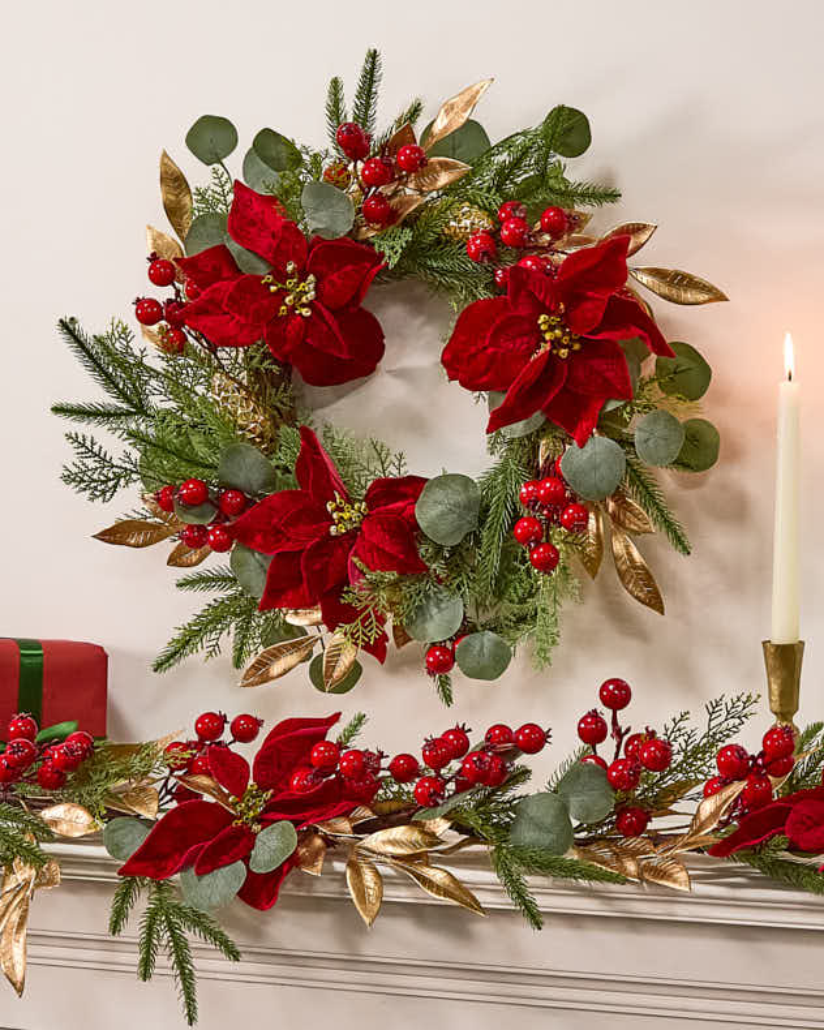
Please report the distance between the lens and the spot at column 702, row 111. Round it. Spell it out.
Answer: One hundred sixty-five centimetres
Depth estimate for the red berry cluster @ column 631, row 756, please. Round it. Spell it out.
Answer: One hundred forty-nine centimetres
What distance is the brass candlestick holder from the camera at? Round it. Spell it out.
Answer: One hundred forty-nine centimetres
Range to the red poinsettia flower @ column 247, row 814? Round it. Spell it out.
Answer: One hundred fifty-three centimetres
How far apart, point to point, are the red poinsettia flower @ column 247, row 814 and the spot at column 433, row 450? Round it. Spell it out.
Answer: Forty-one centimetres
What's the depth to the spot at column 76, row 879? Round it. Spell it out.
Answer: One hundred sixty-two centimetres
